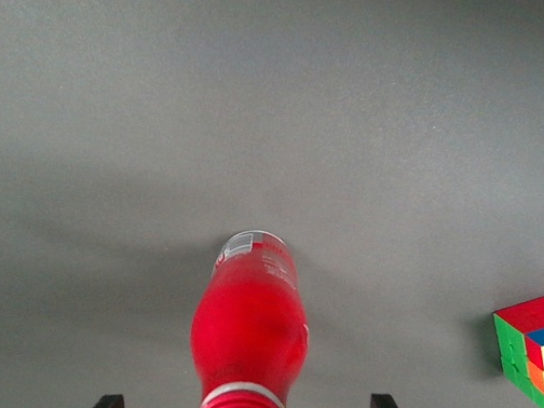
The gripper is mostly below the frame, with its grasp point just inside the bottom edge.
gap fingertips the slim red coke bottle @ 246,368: 2.5 cm
